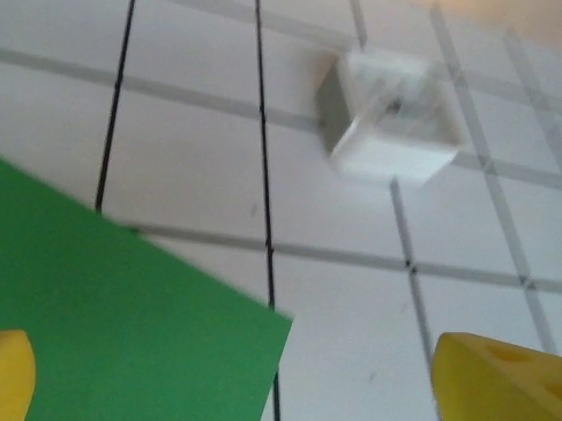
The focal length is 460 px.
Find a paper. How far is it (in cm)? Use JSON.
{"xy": [77, 336], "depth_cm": 21.2}
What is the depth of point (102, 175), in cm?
25.7
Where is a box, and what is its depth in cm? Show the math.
Position in the image: (389, 117)
Edges: (317, 106), (457, 122)
Span in pixels = sqrt((457 - 317)^2 + (122 - 106)^2) = 141 px
True span ≈ 9.8 cm
Distance from the camera = focal length * true span / span in pixels = 460 * 9.8 / 141 = 32.0 cm
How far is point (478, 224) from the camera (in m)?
0.338
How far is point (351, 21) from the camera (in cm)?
41.4
